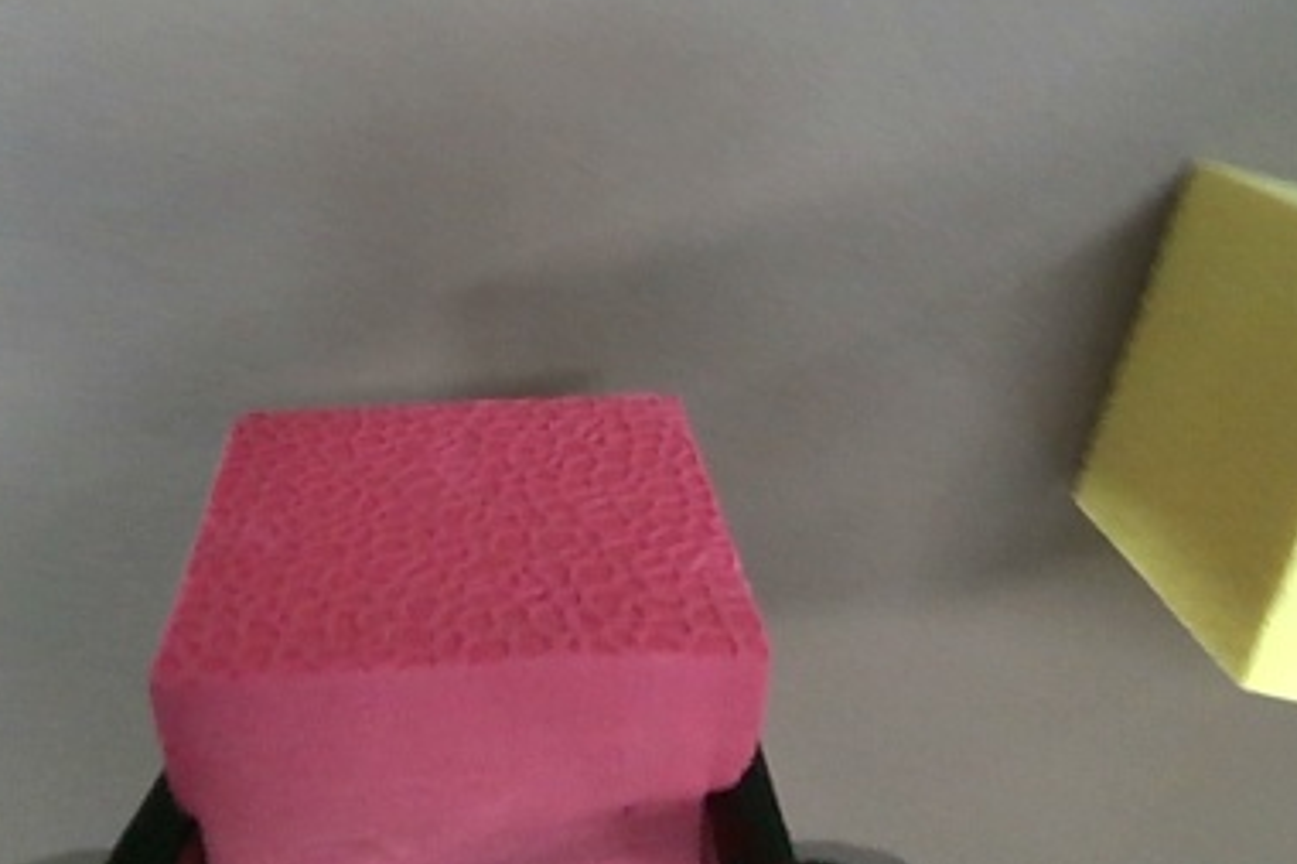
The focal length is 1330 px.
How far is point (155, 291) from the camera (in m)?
0.216
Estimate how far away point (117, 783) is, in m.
0.240
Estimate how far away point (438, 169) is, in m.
0.210
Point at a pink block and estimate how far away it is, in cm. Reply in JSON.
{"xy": [462, 664], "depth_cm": 12.4}
